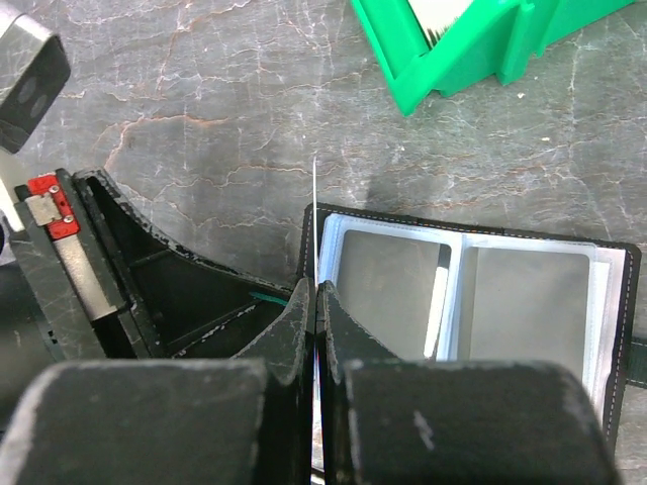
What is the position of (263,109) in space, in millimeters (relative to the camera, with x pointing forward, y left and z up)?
(243, 36, 82)

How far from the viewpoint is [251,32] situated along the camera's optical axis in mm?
249

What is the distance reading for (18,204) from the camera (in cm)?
11.9

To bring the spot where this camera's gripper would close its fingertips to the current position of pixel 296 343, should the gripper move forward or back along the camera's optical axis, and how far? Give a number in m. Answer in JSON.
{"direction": "back", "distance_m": 0.060}

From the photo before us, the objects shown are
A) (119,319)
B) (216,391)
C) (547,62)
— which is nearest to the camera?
(216,391)

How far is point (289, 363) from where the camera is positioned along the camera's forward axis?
78 mm

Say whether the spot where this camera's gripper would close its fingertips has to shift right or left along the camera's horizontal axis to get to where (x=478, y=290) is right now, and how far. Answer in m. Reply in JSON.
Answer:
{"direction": "right", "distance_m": 0.081}

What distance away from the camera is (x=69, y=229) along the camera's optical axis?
0.410 feet

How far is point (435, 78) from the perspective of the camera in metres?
0.16

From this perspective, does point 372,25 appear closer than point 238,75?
Yes

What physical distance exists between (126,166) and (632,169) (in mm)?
293

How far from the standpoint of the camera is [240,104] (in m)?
0.25

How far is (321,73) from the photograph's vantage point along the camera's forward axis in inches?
9.18

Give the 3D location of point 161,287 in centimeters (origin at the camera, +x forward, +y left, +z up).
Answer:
(15.8, 6.4, -1.7)

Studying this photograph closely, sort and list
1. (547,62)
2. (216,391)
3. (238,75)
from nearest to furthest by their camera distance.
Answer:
(216,391), (547,62), (238,75)

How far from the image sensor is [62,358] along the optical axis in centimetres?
12.7

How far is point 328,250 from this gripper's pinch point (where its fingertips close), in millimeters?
57

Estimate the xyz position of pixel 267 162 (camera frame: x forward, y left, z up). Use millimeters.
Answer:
(239, 33, 49)

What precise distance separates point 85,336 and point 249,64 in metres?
0.19

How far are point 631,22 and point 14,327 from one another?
0.29m

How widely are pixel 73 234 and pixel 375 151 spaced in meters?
0.15

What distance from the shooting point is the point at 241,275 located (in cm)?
17.7

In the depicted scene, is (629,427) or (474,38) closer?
(474,38)

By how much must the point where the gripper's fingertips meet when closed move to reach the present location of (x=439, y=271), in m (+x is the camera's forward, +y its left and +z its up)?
(0.047, -0.060, 0.004)

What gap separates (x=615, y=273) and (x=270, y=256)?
175 mm

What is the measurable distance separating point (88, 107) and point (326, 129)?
184mm

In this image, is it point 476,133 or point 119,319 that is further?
point 476,133
